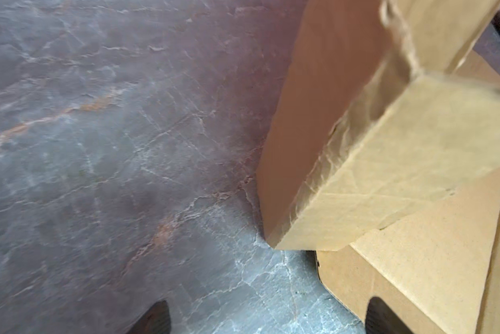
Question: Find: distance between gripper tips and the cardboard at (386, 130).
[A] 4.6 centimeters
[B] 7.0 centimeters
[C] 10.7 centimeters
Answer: B

